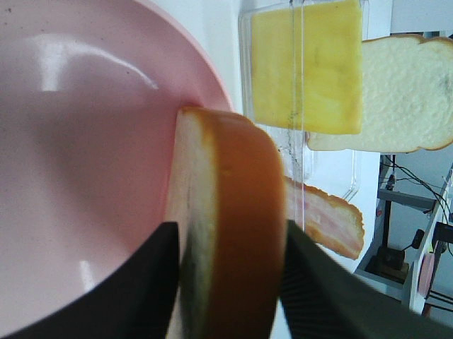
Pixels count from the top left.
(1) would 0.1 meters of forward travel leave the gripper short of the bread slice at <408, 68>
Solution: Yes
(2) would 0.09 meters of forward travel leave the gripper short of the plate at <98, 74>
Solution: No
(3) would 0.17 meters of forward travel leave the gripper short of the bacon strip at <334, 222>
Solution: No
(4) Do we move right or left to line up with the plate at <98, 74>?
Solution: Left
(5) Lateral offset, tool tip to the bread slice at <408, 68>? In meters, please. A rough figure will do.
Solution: Right 0.15 meters
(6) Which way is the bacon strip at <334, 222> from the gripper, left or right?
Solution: Right
